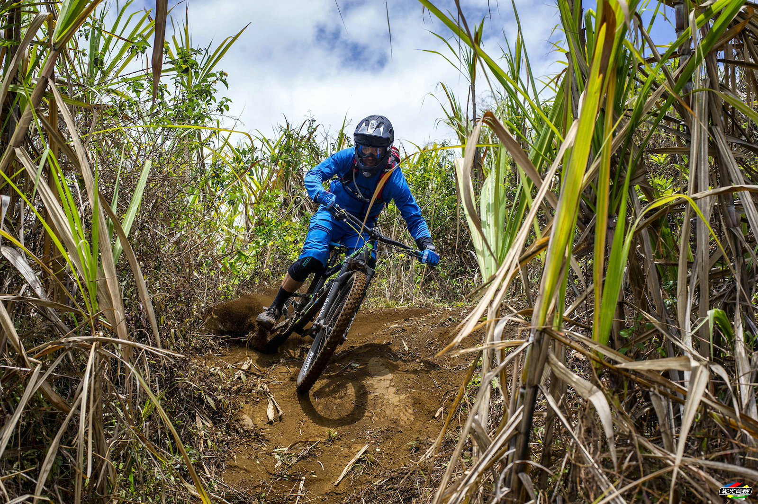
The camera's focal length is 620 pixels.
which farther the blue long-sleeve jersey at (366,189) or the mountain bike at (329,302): the blue long-sleeve jersey
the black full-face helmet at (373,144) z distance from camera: 9.9 feet
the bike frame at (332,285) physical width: 0.7 feet
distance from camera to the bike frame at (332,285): 9.2 feet
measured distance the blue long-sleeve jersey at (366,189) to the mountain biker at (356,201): 0.3 feet
